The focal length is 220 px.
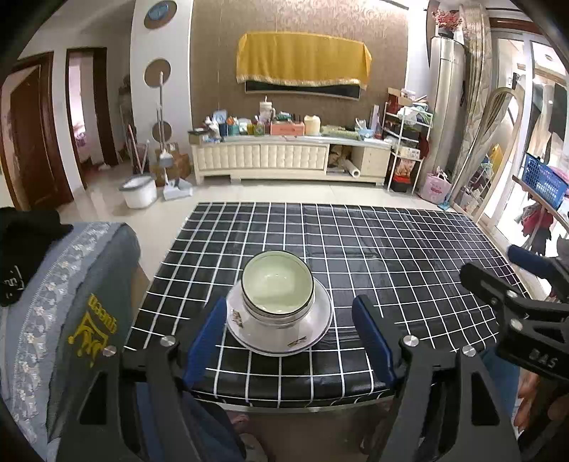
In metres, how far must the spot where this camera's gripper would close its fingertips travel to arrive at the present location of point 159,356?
0.084

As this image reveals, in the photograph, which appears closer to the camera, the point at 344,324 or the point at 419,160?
the point at 344,324

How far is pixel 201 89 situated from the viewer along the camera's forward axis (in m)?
1.591

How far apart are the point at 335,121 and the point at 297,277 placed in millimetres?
1987

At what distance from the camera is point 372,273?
49.0 cm

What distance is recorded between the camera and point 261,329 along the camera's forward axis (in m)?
0.326

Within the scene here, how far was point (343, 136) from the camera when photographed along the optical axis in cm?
172.3

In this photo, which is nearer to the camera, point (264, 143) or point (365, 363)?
point (365, 363)

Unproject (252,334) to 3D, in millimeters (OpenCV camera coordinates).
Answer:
(-57, 152, 319)

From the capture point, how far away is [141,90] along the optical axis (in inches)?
56.38

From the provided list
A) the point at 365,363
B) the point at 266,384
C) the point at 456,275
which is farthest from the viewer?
the point at 456,275

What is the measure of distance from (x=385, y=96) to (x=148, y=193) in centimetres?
236.1

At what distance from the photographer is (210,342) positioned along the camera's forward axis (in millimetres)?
86

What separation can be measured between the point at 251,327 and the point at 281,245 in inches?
10.42

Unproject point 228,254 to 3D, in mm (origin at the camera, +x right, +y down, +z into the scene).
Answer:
(-146, 39, 521)

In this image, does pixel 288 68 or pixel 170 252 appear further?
pixel 288 68

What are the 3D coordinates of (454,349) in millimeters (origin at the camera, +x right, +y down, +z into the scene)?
(347, 232, 308)

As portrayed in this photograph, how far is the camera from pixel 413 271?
496 mm

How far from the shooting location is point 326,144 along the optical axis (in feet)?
5.554

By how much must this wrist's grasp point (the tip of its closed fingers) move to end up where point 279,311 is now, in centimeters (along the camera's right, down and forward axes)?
(-1.2, 6.5, 15.6)

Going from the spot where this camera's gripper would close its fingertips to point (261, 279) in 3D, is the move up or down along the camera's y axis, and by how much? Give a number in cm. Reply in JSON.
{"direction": "down", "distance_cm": 2.7}

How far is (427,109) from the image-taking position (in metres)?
1.436

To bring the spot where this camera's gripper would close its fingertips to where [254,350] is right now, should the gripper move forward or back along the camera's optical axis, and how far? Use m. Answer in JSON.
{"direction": "forward", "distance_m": 0.161}

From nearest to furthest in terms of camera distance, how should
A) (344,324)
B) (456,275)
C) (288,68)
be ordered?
(344,324) → (456,275) → (288,68)

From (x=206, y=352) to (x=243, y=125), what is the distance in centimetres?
186.2

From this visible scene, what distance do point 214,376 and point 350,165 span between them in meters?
2.027

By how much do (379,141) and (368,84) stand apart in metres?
0.609
